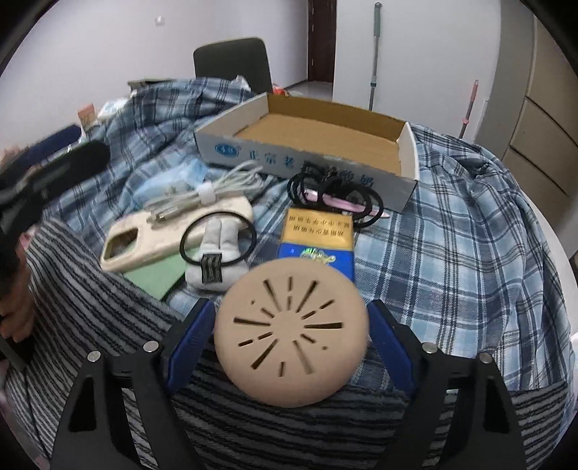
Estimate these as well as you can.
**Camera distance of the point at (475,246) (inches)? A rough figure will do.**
7 in.

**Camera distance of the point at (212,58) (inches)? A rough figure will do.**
28 in.

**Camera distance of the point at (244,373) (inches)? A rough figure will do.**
4 in.

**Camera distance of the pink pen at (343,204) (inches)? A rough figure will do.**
8 in.

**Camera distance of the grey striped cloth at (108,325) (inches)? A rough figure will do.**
4 in.

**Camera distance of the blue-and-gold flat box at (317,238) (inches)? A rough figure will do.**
6 in.

